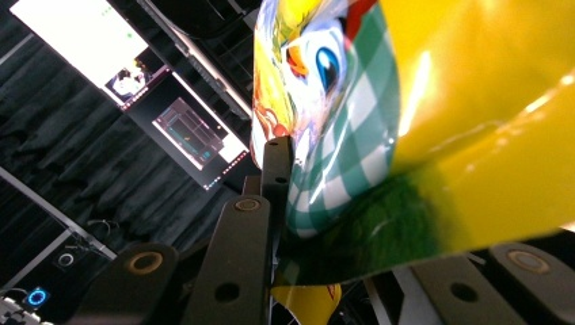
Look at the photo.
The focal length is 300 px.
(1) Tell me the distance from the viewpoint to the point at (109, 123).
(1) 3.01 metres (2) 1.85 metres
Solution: 2
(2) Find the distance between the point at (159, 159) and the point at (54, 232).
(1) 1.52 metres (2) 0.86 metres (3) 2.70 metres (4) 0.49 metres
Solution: 2
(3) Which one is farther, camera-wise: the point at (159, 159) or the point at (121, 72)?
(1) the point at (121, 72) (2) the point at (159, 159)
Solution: 2
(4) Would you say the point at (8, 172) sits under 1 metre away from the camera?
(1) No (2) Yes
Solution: 1
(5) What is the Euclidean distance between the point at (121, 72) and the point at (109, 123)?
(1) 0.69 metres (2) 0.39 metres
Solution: 2
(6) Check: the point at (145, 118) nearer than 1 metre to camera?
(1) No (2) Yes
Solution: 1
